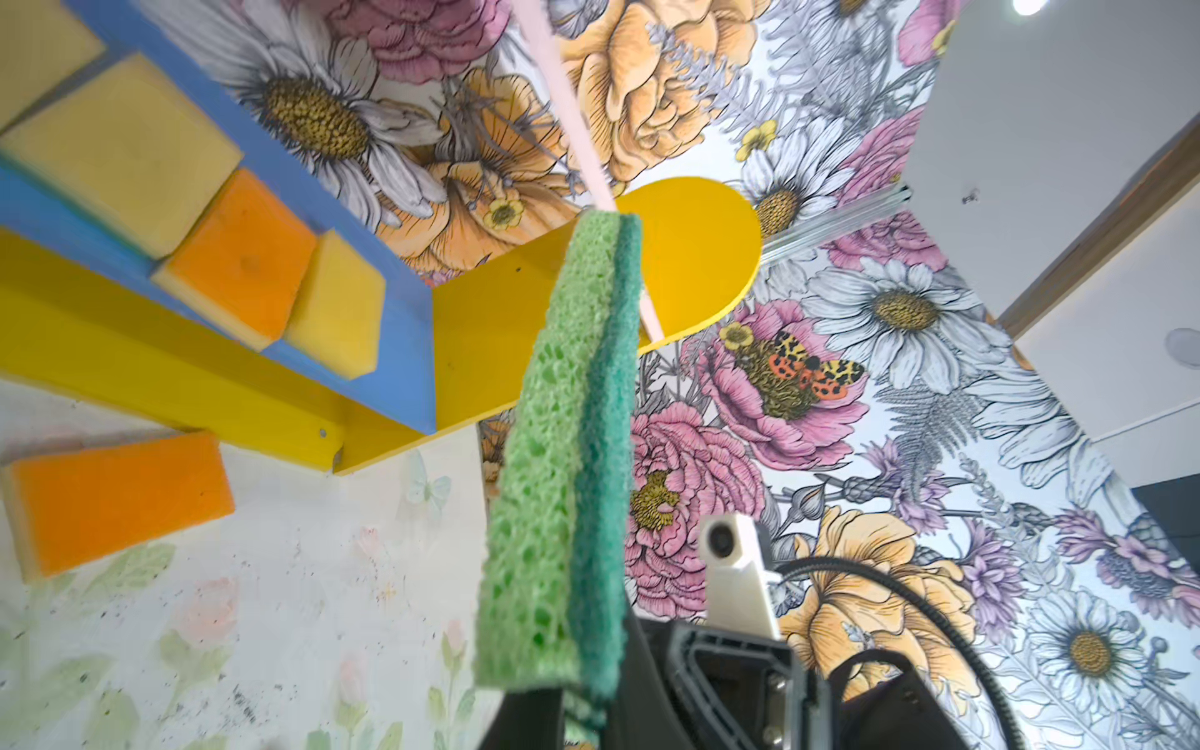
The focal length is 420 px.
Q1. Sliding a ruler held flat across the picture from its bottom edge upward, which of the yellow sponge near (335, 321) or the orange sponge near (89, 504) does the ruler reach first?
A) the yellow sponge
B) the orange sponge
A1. B)

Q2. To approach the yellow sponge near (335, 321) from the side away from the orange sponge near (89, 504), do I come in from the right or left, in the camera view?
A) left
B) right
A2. B)

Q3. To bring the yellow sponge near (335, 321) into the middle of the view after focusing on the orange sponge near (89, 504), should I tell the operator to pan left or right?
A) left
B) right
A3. B)

